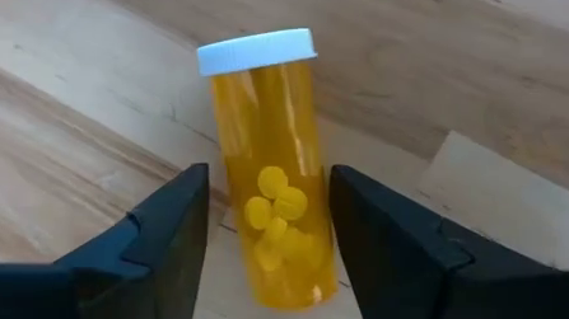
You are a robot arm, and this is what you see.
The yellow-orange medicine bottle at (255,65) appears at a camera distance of 9 cm.
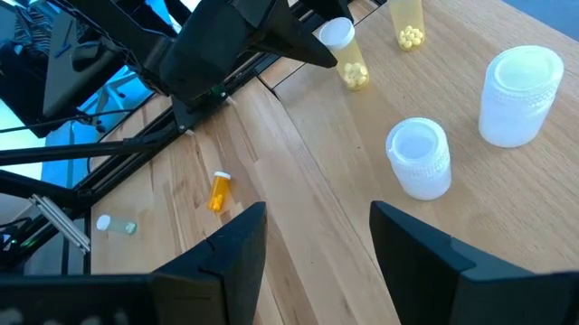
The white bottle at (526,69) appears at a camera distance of 15 cm.
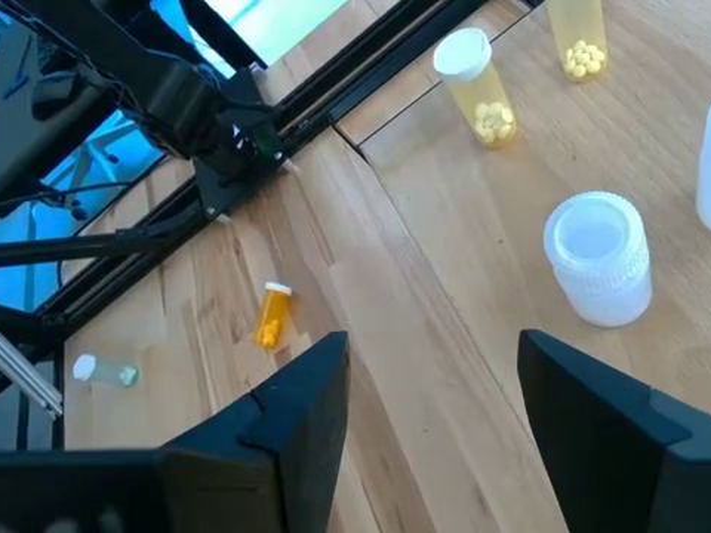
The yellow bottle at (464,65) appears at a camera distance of 22 cm.
